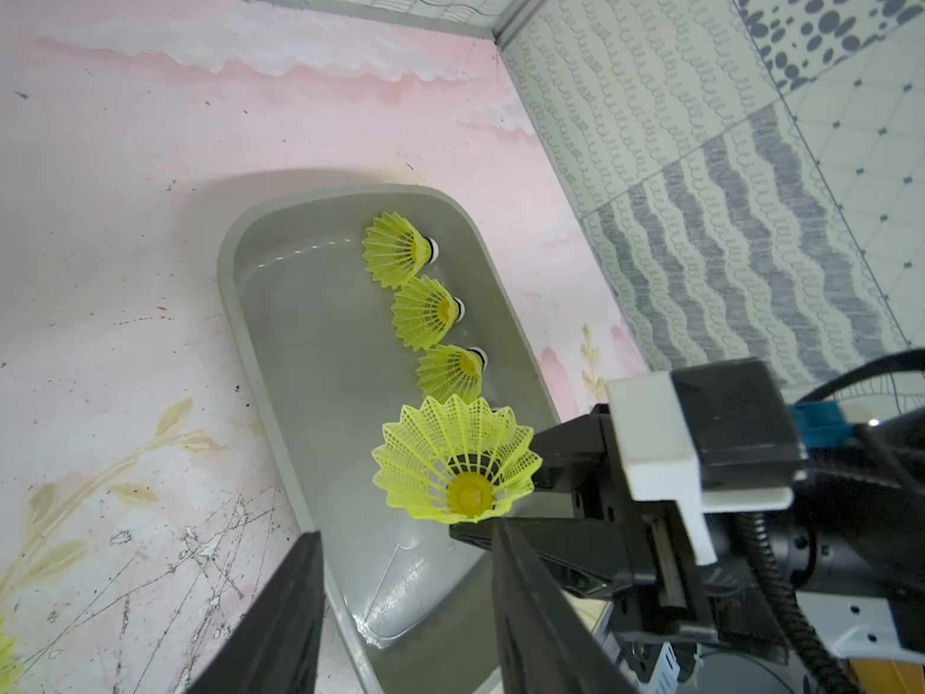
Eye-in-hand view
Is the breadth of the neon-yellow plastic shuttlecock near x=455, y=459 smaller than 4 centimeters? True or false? false
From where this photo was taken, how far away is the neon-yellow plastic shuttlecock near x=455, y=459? Roughly 193 millimeters.
